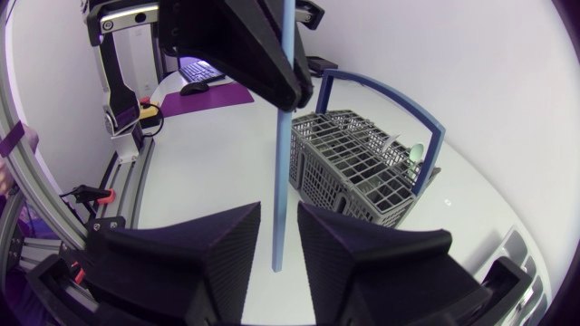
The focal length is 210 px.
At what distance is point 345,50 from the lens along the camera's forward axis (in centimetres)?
97.9

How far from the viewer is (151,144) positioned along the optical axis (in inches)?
17.74

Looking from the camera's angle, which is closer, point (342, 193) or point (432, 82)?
point (342, 193)

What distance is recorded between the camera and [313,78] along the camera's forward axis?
0.96 meters

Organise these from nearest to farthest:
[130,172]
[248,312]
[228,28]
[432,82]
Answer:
[228,28] → [248,312] → [130,172] → [432,82]

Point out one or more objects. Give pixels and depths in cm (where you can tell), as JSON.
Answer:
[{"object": "thin blue utensil", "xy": [282, 182]}, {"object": "cutlery basket", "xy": [317, 177], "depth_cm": 29.4}]

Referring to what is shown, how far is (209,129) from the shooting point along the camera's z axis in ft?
1.80

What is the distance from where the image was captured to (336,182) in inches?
9.90

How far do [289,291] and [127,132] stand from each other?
42.6cm

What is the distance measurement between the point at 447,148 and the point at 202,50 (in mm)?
718

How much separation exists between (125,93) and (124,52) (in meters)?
2.63

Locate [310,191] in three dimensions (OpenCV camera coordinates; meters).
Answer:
(0.046, 0.062, 0.323)

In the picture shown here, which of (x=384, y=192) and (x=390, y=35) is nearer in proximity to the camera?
(x=384, y=192)

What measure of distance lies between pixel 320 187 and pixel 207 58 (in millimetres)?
239

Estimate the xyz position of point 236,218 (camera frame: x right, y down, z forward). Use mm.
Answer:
(-16, 24, 70)

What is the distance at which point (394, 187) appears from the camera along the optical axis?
0.23 meters

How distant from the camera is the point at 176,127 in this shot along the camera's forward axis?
557 millimetres

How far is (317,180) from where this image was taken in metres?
0.29
